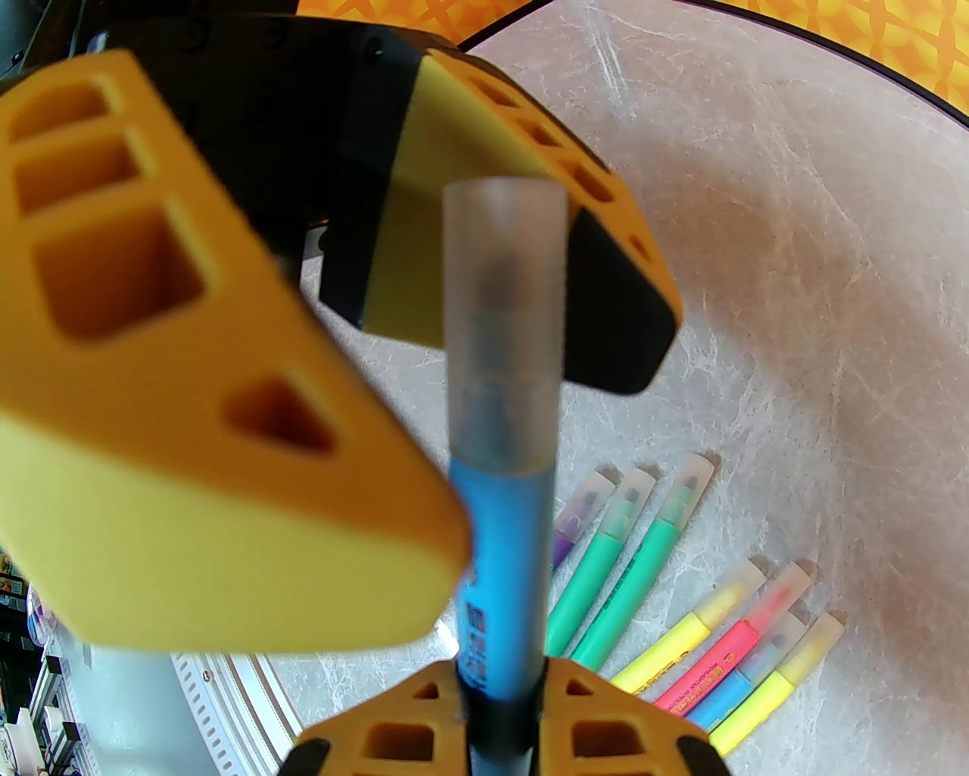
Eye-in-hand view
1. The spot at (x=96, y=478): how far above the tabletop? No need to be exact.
0.24 m
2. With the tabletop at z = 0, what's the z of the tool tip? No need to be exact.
0.16 m
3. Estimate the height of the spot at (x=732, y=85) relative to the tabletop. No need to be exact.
0.00 m
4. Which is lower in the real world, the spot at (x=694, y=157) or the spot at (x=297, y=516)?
the spot at (x=694, y=157)
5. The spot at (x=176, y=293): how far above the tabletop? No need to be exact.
0.24 m
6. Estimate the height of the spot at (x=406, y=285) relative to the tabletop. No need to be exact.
0.19 m
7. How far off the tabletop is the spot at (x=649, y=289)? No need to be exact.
0.19 m
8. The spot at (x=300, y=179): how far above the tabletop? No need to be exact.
0.21 m
